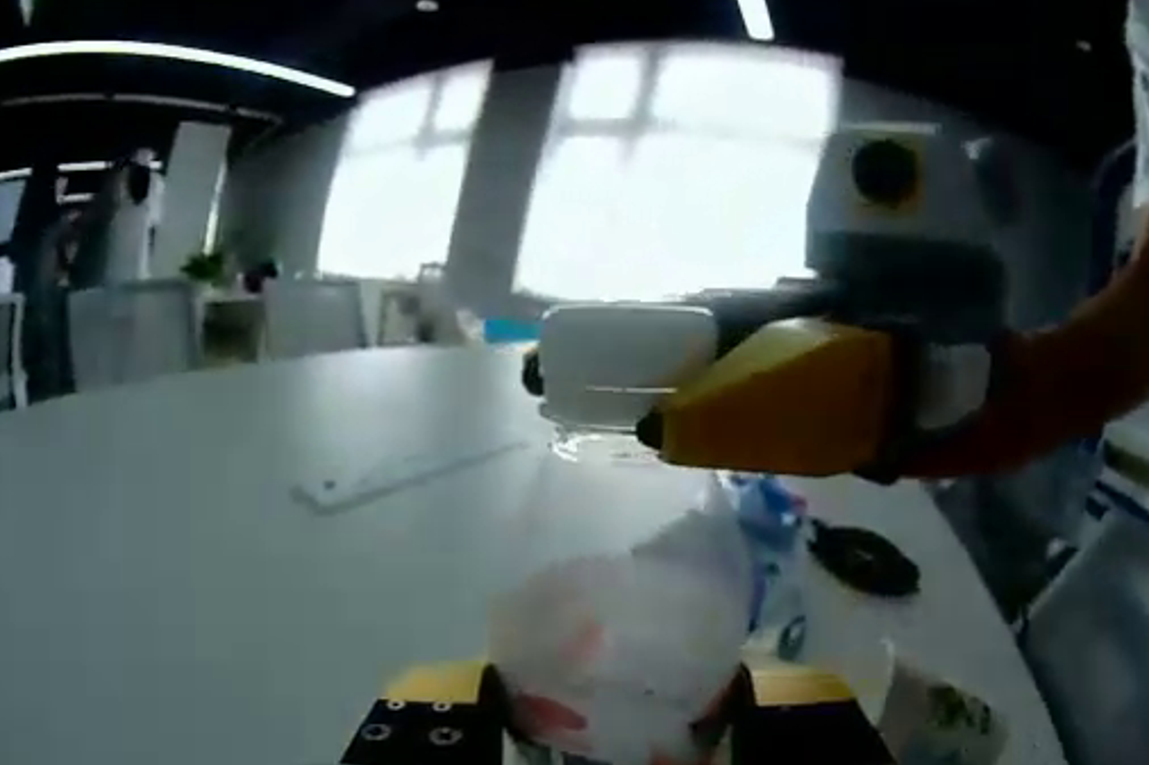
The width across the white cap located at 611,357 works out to 2.9 cm.
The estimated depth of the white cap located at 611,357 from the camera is 8.3 cm.
